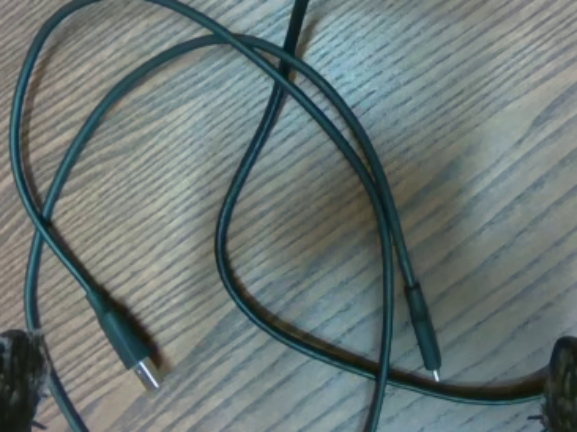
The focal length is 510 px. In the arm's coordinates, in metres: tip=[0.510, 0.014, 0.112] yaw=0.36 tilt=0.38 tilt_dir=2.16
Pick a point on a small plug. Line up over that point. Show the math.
Small plug: at (412, 292)
Going straight down, the gripper lands at: (328, 241)
Offset right in the picture ≈ 0.034 m
Offset up in the picture ≈ -0.019 m
Picture right, in the arm's axes = (cos(yaw), sin(yaw)) = (cos(0.36), sin(0.36)) = (0.936, 0.352)
Picture up, in the arm's axes = (-sin(yaw), cos(yaw)) = (-0.352, 0.936)
Move = offset right × picture right + offset up × picture up = 0.034 × (0.936, 0.352) + (-0.019) × (-0.352, 0.936) = (0.039, -0.006) m
New position = tip + move = (0.510, 0.014) + (0.039, -0.006) = (0.549, 0.008) m
Distance to move = √(0.039² + (-0.006)²) = 0.039 m
Lined up before the move (within 0.02 m)? 0.039 ≥ 0.02, so no
